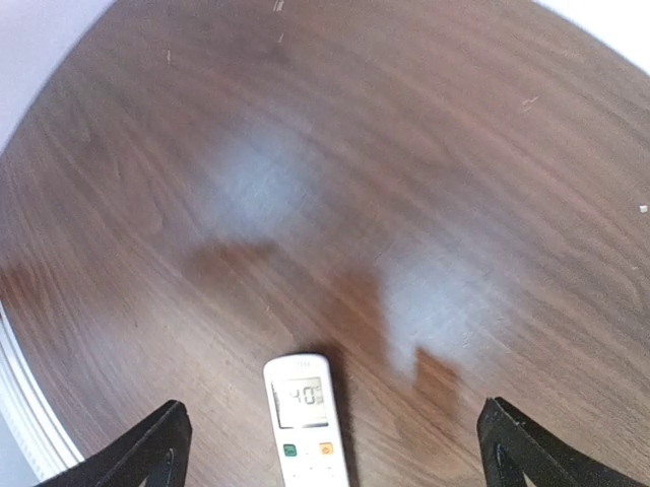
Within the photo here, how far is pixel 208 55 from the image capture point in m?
0.323

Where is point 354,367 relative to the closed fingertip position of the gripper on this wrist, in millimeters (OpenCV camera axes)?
(16, 35, 142)

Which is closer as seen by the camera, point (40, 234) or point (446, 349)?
point (446, 349)

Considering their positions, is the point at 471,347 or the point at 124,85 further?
the point at 124,85

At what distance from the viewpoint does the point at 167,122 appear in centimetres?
31.3

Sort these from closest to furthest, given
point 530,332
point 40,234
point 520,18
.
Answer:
1. point 530,332
2. point 520,18
3. point 40,234

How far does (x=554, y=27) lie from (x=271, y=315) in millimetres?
393

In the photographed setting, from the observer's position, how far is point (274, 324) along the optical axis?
25.1cm

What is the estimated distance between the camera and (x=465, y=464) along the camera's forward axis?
203mm

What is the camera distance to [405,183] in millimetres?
254

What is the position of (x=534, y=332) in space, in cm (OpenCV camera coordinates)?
(14.9, 6.6, 21.4)

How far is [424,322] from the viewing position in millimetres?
231

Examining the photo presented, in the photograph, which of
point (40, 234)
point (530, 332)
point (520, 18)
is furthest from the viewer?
point (40, 234)

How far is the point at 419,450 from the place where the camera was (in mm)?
212

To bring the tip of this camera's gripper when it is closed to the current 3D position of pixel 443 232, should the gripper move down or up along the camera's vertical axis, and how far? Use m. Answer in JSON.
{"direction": "up", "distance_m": 0.061}

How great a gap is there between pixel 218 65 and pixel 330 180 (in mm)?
186

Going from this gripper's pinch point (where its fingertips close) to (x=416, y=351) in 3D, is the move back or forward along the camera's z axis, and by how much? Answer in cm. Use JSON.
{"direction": "forward", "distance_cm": 13.6}

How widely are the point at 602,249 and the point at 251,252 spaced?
28.2 cm

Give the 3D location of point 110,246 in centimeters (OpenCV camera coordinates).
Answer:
(-21.9, 0.5, 29.7)

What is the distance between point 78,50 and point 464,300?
645 mm

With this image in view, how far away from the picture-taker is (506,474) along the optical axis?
0.074 meters

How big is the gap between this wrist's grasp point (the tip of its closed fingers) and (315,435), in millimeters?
141

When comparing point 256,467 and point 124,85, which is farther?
point 124,85

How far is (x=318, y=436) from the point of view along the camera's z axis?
20.8 cm

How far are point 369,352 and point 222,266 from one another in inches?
5.20

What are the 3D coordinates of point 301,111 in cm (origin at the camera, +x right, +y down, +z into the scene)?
(-2.5, -11.3, 28.4)

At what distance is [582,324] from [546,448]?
8.06 inches
